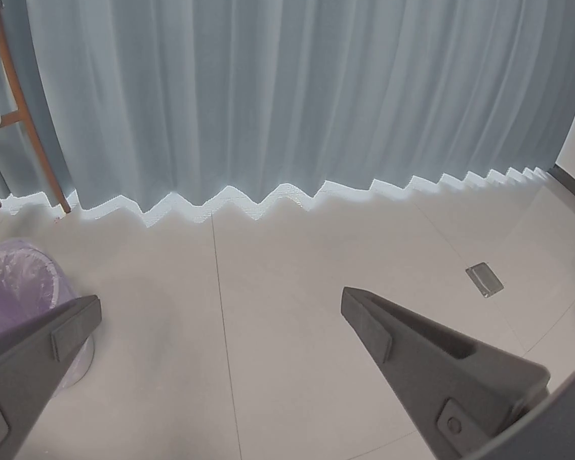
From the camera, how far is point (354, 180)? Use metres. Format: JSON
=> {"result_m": 0.956}
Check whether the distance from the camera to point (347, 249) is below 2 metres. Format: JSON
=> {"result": true}
